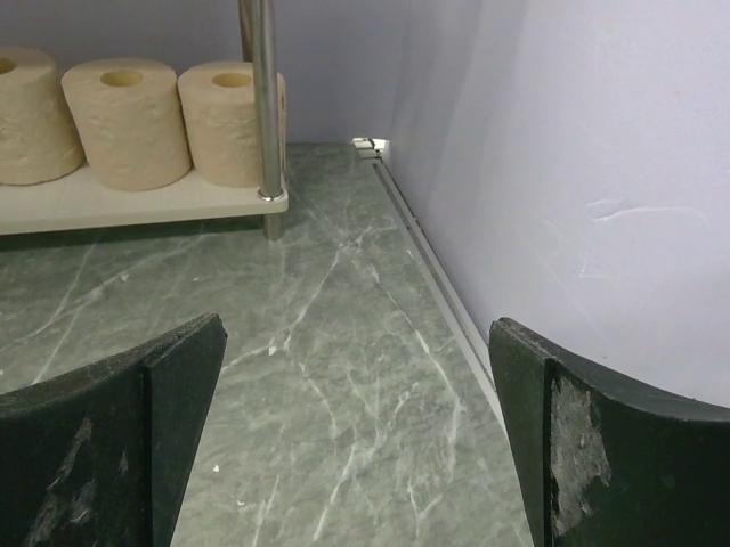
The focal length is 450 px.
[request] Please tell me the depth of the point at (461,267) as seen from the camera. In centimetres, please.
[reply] Estimated at 58.6 centimetres.
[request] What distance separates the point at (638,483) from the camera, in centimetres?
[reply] It's roughly 6.5 centimetres from the lens.
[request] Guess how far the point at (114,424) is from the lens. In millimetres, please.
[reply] Looks like 88 millimetres.
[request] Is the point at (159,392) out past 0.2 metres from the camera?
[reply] Nope
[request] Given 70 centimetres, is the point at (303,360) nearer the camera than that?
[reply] Yep
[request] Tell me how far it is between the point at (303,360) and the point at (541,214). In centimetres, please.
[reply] Just about 27.2 centimetres.
